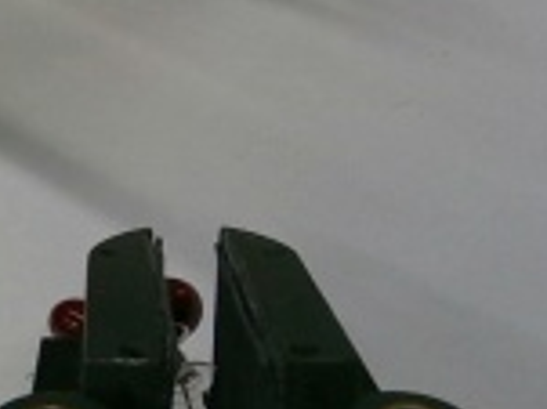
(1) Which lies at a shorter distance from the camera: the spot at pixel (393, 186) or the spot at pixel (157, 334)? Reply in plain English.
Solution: Depth-wise, of the spot at pixel (393, 186) and the spot at pixel (157, 334), the nearer is the spot at pixel (157, 334).
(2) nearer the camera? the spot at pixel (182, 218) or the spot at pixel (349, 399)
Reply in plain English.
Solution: Measured from the camera, the closer of the spot at pixel (182, 218) and the spot at pixel (349, 399) is the spot at pixel (349, 399).
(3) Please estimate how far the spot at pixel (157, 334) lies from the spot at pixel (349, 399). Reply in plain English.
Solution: Measured in 3D, the distance from the spot at pixel (157, 334) to the spot at pixel (349, 399) is 0.019 metres.
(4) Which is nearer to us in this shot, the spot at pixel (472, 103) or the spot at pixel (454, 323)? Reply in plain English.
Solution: Of the spot at pixel (472, 103) and the spot at pixel (454, 323), the lower depth value goes to the spot at pixel (454, 323).
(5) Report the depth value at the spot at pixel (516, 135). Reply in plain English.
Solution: The spot at pixel (516, 135) has a depth from the camera of 0.167 metres.
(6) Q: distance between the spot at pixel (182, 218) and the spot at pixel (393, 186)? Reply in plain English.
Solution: distance from the spot at pixel (182, 218) to the spot at pixel (393, 186) is roughly 0.041 metres
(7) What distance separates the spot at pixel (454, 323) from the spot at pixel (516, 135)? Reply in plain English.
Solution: The Euclidean distance from the spot at pixel (454, 323) to the spot at pixel (516, 135) measures 0.045 metres.
